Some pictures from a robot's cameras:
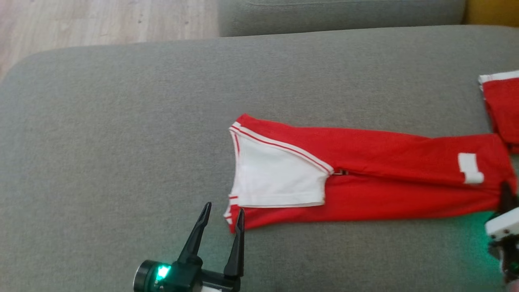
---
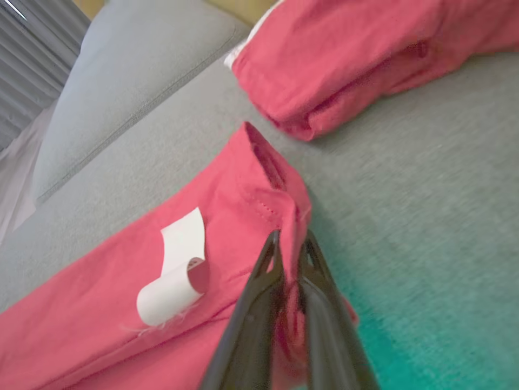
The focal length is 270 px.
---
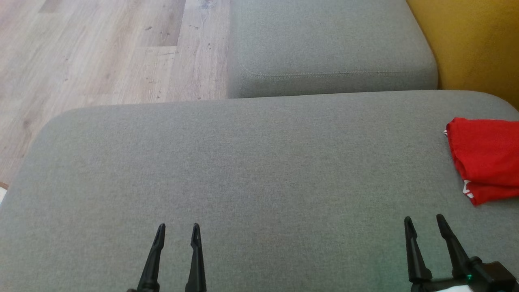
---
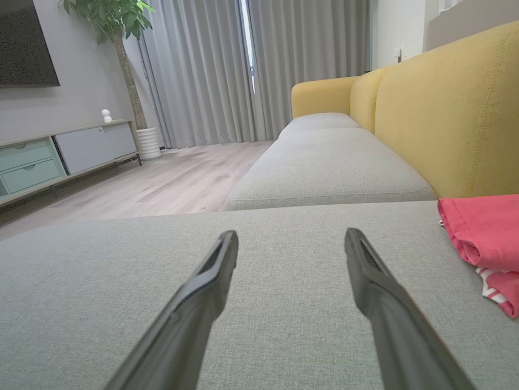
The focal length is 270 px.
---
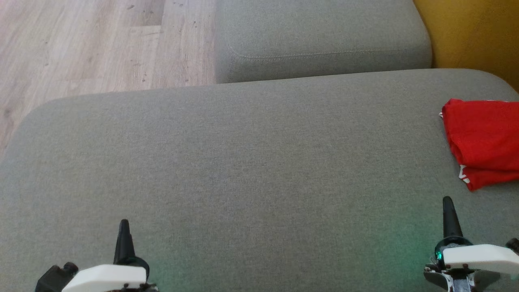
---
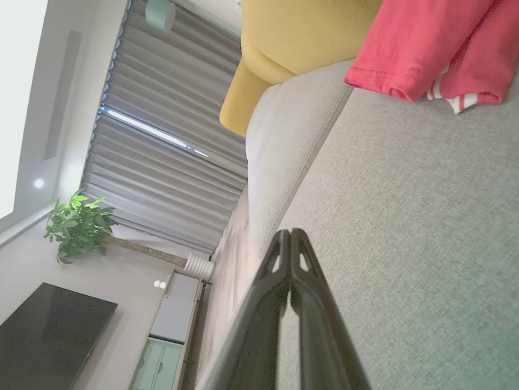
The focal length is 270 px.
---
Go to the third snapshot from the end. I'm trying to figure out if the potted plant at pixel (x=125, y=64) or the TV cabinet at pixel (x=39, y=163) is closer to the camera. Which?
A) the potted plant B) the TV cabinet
B
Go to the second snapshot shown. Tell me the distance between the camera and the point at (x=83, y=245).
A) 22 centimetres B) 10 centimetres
A
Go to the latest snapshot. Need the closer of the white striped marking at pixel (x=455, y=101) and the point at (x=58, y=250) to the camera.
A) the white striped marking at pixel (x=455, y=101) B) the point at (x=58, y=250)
A
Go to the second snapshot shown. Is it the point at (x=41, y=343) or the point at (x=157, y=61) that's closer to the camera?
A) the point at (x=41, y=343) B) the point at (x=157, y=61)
A
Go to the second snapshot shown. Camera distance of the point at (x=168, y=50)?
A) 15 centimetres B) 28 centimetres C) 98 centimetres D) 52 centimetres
D
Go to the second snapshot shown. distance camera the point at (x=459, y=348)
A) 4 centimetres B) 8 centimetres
B
